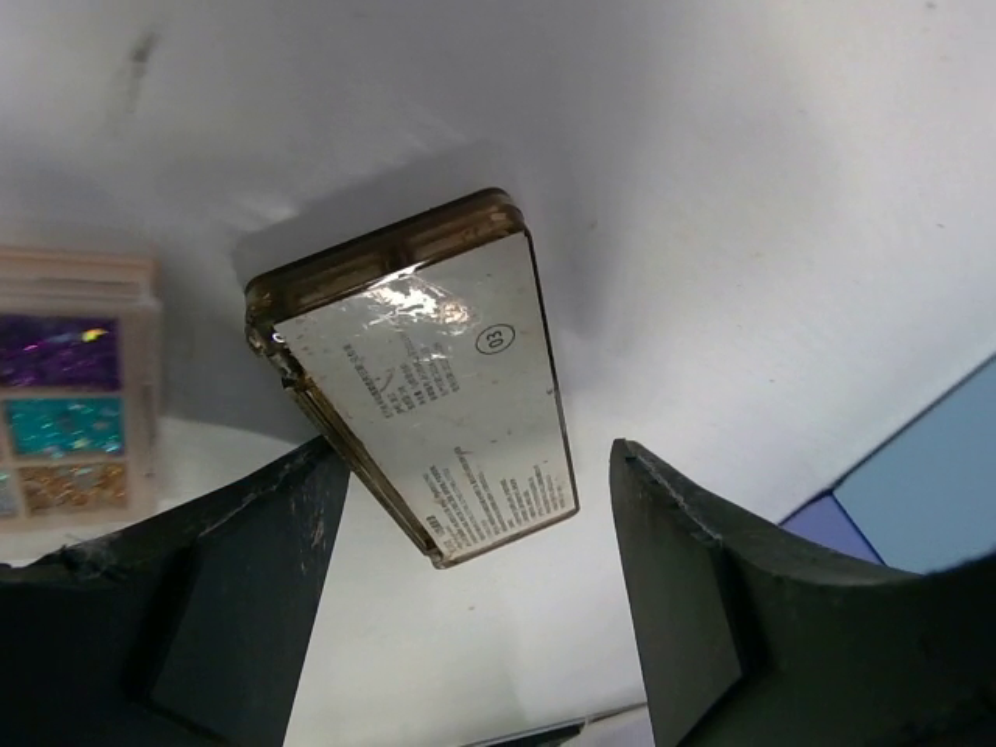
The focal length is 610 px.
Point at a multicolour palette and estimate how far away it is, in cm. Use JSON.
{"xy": [70, 391], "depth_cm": 10.4}
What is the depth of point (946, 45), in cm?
11.9
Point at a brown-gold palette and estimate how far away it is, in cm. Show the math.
Position in the image: (428, 397)
Edge pixels: (323, 432), (551, 345)
Size in pixels = sqrt((551 - 323)^2 + (432 - 345)^2) = 244 px
True size ≈ 4.8 cm
Distance from the camera = focal length * true size / size in pixels = 610 * 4.8 / 244 = 12.0 cm
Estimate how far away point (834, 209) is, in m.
0.146
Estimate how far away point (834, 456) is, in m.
0.290
